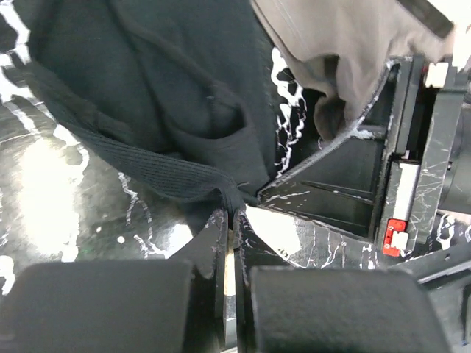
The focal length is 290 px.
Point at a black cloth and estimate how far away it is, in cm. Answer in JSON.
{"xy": [156, 81], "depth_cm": 17.3}
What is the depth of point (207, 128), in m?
0.186
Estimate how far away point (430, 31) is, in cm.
24.9
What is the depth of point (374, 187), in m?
0.162
